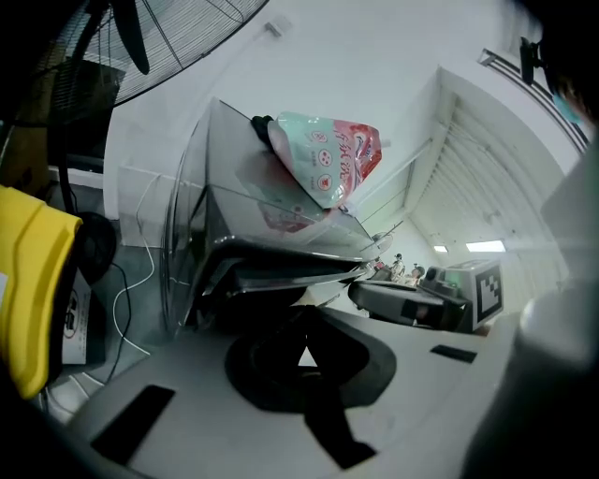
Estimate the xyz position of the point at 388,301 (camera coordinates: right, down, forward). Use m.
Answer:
(0.088, 0.063, 0.120)

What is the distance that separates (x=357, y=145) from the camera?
0.207 metres

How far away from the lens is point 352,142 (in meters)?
0.198

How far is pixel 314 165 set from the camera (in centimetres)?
17.2

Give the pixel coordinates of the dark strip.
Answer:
(454, 353)

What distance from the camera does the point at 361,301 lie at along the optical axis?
0.446ft

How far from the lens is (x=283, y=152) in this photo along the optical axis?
0.588ft

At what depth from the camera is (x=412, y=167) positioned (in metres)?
2.419

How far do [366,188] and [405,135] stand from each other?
87.0cm

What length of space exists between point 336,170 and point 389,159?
190.0 cm

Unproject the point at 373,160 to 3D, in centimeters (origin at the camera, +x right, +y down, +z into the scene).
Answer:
(17.7, -18.9, 29.4)

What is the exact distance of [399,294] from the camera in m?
0.117

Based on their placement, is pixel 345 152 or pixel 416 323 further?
pixel 345 152

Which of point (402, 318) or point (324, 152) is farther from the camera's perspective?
point (324, 152)

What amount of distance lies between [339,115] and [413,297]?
3.596ft

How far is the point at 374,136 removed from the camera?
244 mm

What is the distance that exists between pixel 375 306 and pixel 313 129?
0.235 m
